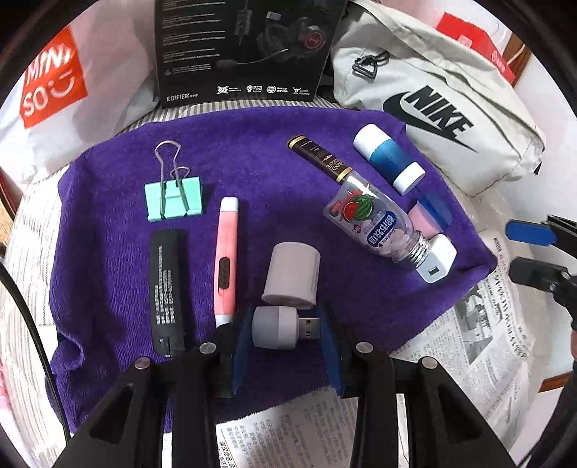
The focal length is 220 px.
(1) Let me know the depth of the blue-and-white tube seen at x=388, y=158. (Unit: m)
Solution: 0.180
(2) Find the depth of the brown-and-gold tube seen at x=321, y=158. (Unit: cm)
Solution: 18.4
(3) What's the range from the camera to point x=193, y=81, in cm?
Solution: 19.0
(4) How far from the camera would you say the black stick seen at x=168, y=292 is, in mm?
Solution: 111
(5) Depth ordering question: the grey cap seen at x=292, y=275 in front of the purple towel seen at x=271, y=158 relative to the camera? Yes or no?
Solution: Yes.
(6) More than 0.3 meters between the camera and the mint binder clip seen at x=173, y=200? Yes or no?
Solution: No.
